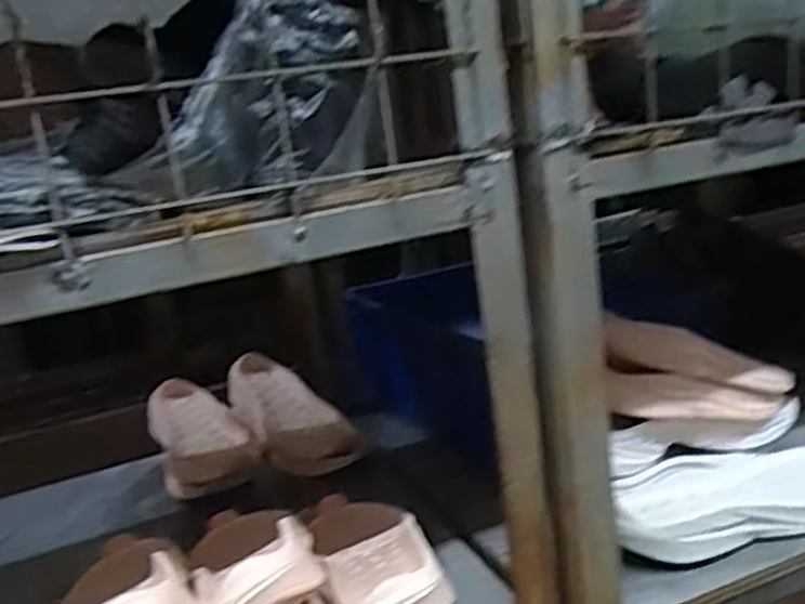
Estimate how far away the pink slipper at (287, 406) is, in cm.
106.3
